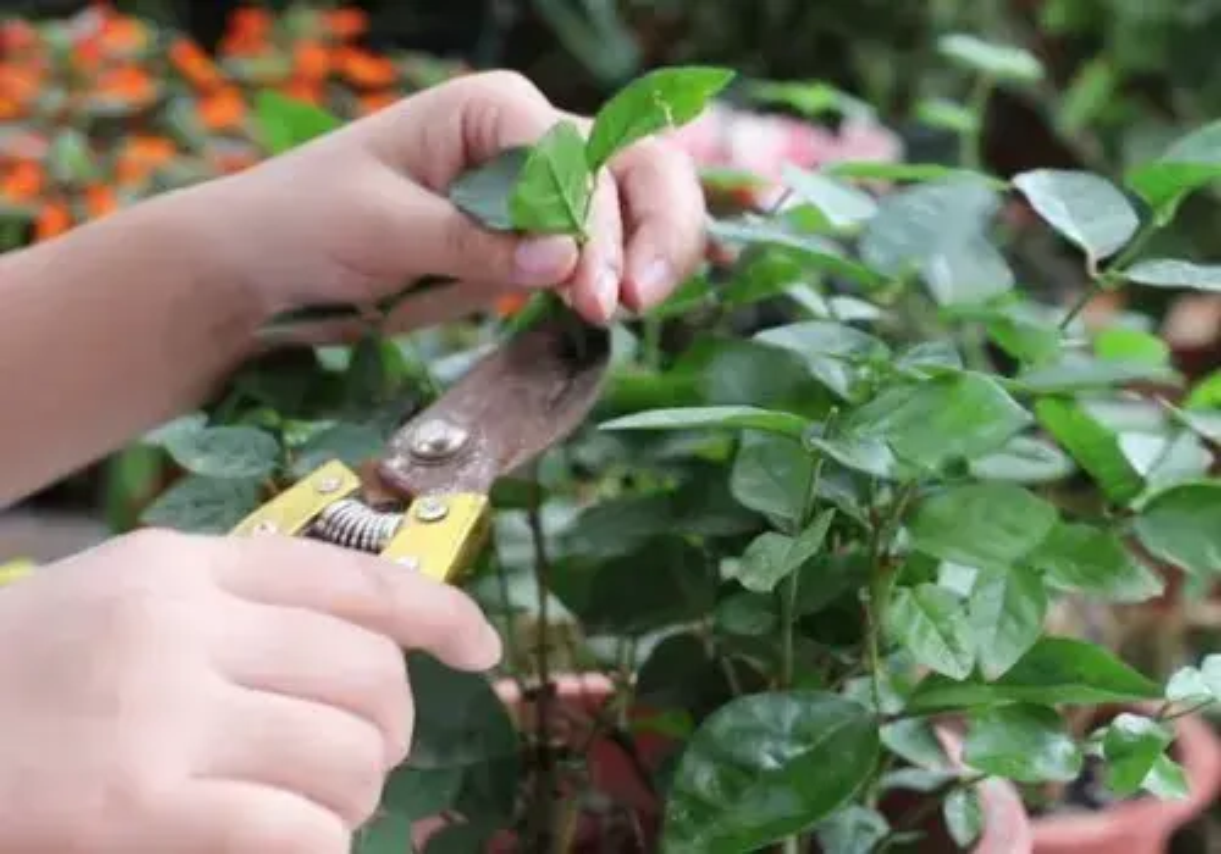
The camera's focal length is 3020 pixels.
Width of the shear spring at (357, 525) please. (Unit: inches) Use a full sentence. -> The estimated width of the shear spring at (357, 525) is 0.5 inches.
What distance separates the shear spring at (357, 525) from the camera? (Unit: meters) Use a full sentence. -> Along the camera's viewing axis, the shear spring at (357, 525) is 0.751 meters out.
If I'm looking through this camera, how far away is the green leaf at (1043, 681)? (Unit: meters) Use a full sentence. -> The camera is separated from the green leaf at (1043, 681) by 0.792 meters.
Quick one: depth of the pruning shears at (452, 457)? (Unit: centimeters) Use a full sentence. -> In this image, the depth of the pruning shears at (452, 457) is roughly 79.3 centimeters.
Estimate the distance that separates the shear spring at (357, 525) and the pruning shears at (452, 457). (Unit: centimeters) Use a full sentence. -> In the real scene, the shear spring at (357, 525) and the pruning shears at (452, 457) are separated by 4.9 centimeters, point to point.
